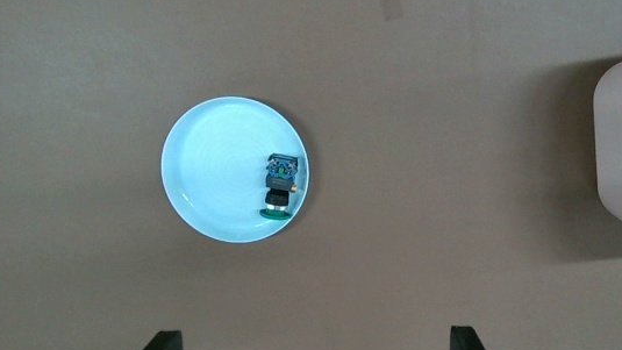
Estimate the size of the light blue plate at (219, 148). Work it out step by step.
Actual size: about 18.3 cm
Edges: (162, 169), (308, 169)
Apparent size = 308 - 162 = 146 px
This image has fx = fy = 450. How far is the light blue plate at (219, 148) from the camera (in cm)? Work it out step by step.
Depth = focal length * actual size / apparent size = 450 * 18.3 / 146 = 56.4 cm
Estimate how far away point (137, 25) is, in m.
0.545
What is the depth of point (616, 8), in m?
0.527
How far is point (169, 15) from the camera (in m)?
0.542
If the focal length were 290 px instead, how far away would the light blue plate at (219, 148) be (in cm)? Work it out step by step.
Depth = focal length * actual size / apparent size = 290 * 18.3 / 146 = 36.3 cm
